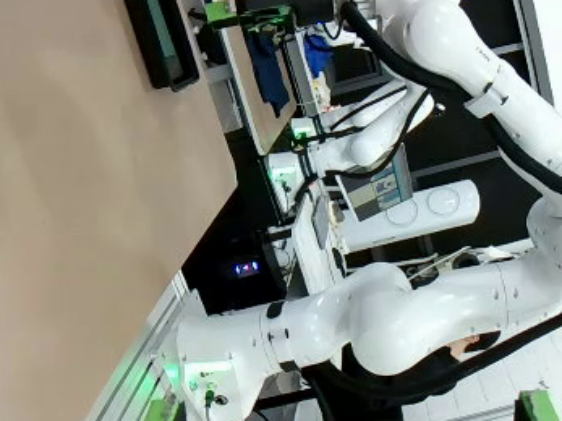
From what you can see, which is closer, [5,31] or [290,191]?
[5,31]

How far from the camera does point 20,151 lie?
1.422 ft

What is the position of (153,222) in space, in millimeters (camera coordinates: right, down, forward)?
(-144, 13, 650)

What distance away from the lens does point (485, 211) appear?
4.875 m

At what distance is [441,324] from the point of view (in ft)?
2.611

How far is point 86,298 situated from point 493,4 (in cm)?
458.7

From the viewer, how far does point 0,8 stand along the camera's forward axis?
43.9 centimetres

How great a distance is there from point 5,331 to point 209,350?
565mm

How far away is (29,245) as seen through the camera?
41.7 centimetres

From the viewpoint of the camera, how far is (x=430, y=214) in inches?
168.50

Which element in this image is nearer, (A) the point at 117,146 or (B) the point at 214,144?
(A) the point at 117,146

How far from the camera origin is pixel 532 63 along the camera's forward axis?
436.2 centimetres

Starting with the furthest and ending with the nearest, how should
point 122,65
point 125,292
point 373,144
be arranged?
point 373,144, point 122,65, point 125,292

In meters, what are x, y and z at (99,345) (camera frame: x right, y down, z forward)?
(-0.155, 0.111, 0.472)

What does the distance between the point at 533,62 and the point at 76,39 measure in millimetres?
4493

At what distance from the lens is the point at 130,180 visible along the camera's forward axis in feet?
2.052

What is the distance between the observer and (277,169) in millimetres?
1986

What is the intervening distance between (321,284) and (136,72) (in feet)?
5.588

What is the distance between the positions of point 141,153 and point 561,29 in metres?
4.341

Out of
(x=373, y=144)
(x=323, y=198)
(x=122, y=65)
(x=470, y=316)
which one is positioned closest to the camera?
(x=122, y=65)

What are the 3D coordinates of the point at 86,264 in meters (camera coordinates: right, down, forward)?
(-0.170, 0.045, 0.491)

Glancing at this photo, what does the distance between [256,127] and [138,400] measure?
1.290 m

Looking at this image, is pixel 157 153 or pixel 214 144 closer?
pixel 157 153
